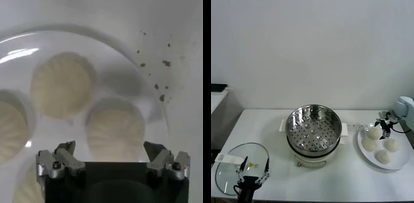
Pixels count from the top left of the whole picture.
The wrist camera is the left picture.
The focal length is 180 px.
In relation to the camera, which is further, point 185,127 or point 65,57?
point 185,127

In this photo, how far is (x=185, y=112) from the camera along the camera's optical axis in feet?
0.96

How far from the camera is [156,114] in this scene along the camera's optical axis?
26.8 cm

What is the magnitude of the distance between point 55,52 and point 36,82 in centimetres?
4.8

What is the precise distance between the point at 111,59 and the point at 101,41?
0.131 feet

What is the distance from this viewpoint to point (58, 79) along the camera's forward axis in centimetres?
25.2

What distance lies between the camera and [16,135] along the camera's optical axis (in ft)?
0.79

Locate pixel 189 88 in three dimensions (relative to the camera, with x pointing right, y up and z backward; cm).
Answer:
(14.4, 2.1, -29.6)

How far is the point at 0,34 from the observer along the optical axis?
24.7 cm

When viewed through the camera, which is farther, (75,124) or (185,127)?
(185,127)

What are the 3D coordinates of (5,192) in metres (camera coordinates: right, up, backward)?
(-0.130, -0.123, -0.242)

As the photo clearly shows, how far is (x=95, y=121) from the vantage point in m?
0.27

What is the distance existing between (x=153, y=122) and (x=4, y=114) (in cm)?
20.9

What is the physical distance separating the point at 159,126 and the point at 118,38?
147 mm

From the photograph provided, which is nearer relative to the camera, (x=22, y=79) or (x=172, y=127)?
(x=22, y=79)

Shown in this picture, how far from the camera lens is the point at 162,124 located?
10.67 inches

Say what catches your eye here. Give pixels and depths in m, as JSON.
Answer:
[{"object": "steamed baozi", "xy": [115, 129], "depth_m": 0.270}]

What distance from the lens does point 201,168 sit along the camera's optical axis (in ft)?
0.98
